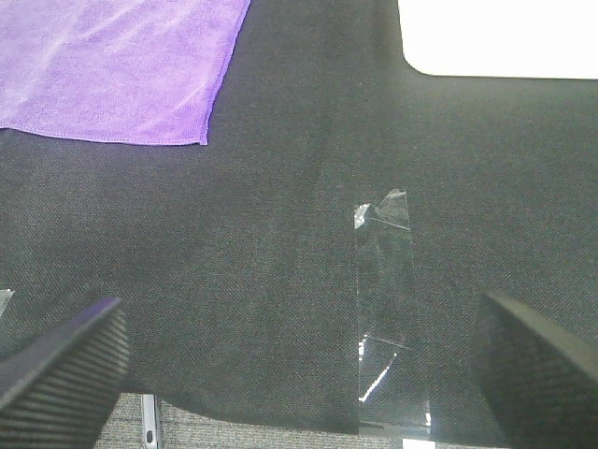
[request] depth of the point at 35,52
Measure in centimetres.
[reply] 47 centimetres.
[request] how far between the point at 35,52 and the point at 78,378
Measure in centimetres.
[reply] 48 centimetres.
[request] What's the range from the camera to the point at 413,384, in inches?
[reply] 12 inches.
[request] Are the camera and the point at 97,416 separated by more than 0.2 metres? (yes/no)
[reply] No.
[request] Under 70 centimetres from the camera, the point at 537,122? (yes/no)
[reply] Yes.
